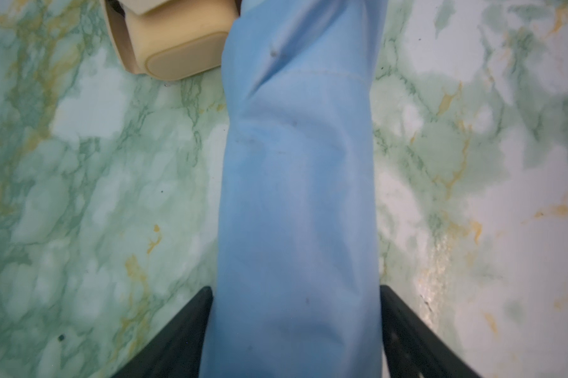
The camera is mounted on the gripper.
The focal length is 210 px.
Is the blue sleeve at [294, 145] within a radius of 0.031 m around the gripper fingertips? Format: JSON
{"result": false}
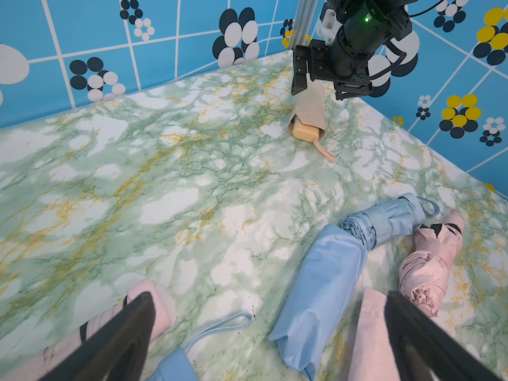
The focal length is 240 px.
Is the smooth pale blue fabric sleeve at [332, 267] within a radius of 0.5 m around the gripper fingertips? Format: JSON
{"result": true}
